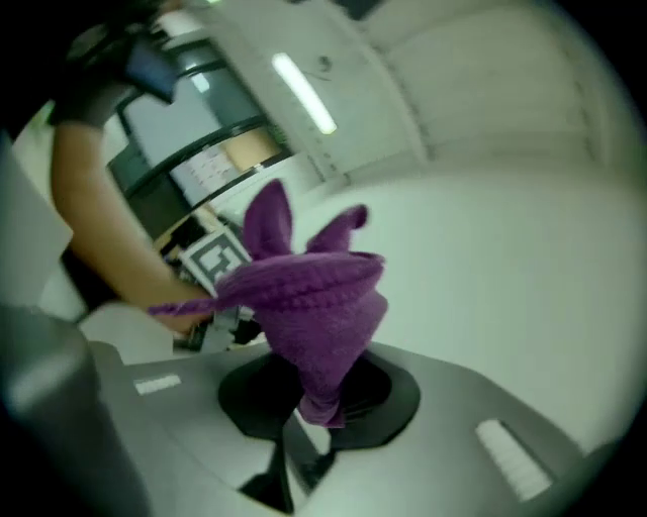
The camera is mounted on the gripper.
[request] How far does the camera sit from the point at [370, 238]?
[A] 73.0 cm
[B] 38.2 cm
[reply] [A]
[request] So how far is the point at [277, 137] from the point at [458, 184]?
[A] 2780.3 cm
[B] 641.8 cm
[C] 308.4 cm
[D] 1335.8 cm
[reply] [C]
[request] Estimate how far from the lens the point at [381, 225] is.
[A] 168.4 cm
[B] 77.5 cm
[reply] [B]
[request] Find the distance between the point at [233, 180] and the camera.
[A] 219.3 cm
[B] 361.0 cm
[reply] [A]
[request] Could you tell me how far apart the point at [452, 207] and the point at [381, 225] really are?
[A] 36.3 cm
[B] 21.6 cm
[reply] [A]
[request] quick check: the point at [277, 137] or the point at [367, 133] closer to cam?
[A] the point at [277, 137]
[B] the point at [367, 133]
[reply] [B]
